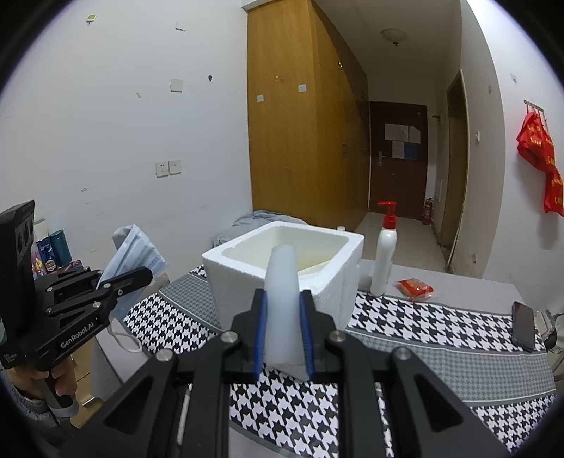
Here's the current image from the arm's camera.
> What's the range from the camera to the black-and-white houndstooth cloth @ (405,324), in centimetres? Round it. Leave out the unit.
34
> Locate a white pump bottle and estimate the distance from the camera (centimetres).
(384,257), 39 cm
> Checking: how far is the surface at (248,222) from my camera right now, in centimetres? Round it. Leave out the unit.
166
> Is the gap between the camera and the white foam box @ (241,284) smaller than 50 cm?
yes
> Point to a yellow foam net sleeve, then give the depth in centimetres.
no yellow foam net sleeve in this image
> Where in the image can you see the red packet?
(415,288)
